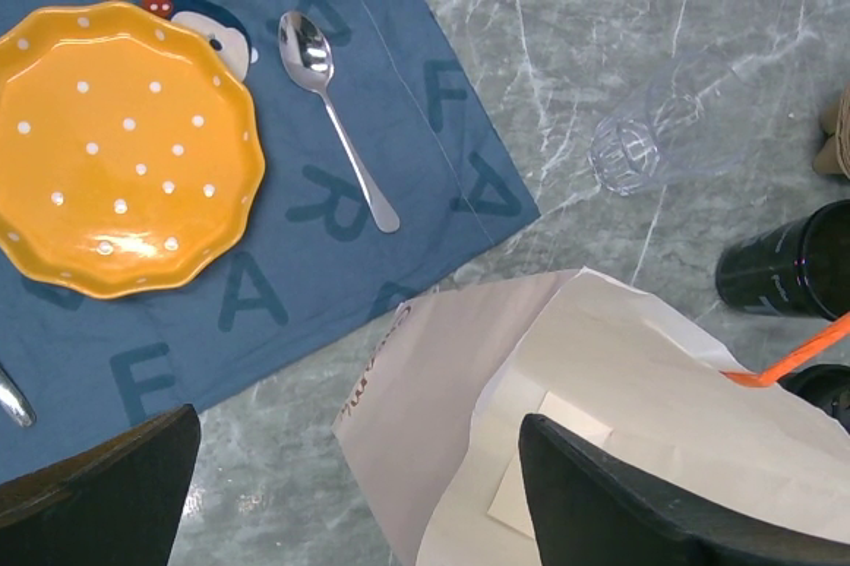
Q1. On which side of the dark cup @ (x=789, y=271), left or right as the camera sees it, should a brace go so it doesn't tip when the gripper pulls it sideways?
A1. left

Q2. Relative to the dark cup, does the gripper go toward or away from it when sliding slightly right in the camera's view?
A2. toward

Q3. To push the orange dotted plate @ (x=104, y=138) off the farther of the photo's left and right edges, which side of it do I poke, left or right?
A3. left

